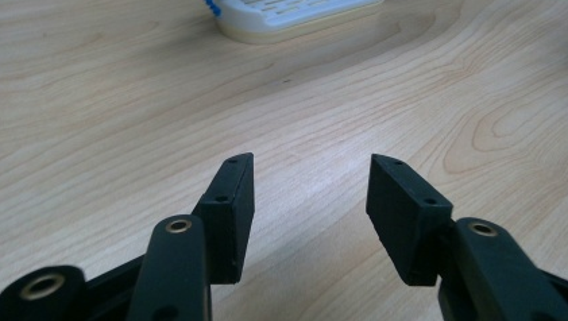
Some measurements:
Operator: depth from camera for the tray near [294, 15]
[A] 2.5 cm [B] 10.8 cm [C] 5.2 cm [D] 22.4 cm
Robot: D
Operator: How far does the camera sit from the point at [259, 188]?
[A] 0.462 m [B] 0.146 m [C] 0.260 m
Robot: B
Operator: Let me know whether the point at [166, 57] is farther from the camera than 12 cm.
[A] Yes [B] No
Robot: A
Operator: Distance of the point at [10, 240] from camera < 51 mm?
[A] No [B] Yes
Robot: A
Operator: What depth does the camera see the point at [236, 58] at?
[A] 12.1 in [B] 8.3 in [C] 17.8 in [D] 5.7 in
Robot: B
